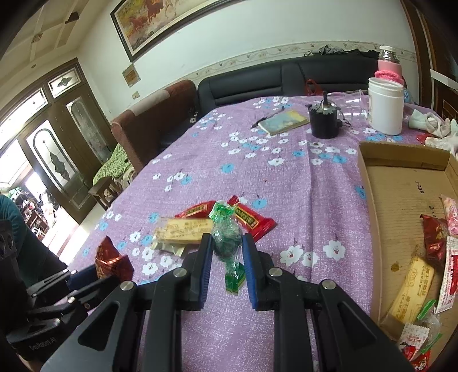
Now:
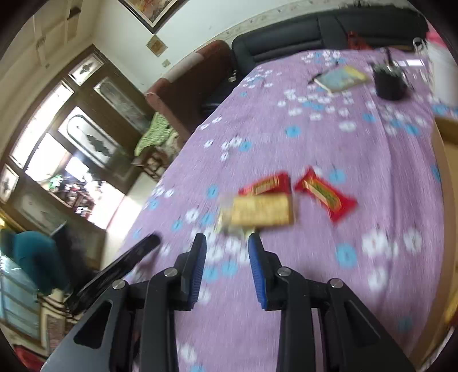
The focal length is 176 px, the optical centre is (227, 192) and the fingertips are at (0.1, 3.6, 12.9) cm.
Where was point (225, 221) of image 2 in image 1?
[159, 240]
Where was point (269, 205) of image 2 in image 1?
[196, 227]
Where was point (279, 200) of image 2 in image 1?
[205, 223]
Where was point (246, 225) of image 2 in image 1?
[177, 243]
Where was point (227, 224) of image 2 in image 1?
[162, 243]
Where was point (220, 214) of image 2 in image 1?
[155, 234]
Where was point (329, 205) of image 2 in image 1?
[249, 227]
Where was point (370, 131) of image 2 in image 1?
[296, 164]
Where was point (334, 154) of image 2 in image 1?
[260, 186]
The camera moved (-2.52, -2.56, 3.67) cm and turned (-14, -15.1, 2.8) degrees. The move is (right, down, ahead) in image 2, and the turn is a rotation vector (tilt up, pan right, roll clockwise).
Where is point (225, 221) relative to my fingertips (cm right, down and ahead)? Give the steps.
Same point in image 1: (159, 240)
Lens distortion: too large to triangulate
Estimated depth ≈ 19.7 cm
Right of the camera = (x - centre x) · depth / focal length = (225 - 227) · 19.7 / 176 = -0.2 cm
Down from the camera = (y - centre y) · depth / focal length = (221 - 192) · 19.7 / 176 = 3.2 cm
From the fingertips = (right, down, depth) - fingertips = (-0.2, 3.2, 19.7) - (0.1, 3.6, 12.9) = (-0.3, -0.4, 6.8) cm
Would closing now pinch that exact spot? no
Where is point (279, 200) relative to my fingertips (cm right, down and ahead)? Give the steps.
Same point in image 1: (205, 223)
Lens distortion: small
Without the rotation = (205, 223) rotated by (14, 15.1, -2.8) degrees = (252, 179)
Shift in x = 252 - 279 = -27 px
Pixels from centre = 252 - 227 = 25 px
Depth = (focal length · move right - pixels from centre · move ahead) / shift = (176 · (-2.52) - 25 · 3.67) / (-27) = (-443.52 - 91.75) / (-27) = -535.27 / (-27) = 19.8 cm
Right of the camera ≈ 6.0 cm
Down from the camera ≈ 1.0 cm
From the fingertips = (right, down, depth) - fingertips = (6.0, 1.0, 19.8) - (0.1, 3.6, 12.9) = (5.9, -2.6, 6.9) cm
Would closing now pinch that exact spot? no
